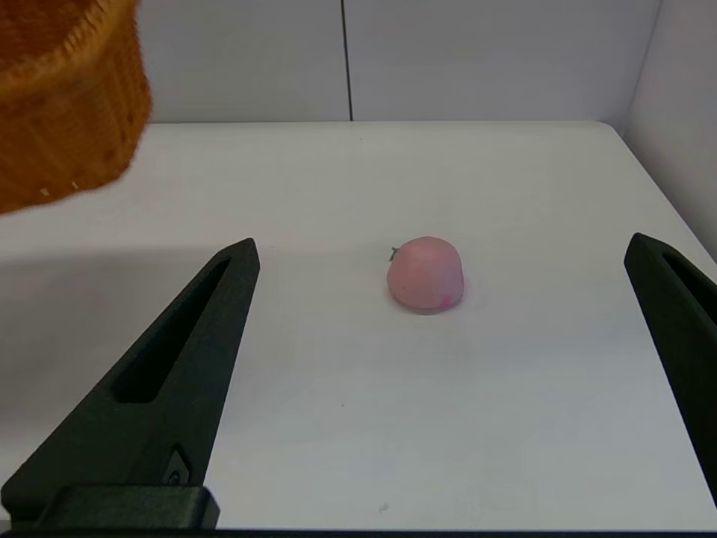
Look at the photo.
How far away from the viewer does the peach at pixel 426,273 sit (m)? 0.377
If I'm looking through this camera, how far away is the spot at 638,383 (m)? 0.329
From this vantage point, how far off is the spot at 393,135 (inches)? 27.4
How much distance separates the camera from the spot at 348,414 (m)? 0.330
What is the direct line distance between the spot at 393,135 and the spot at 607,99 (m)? 0.314
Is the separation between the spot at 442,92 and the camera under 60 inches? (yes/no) Yes.
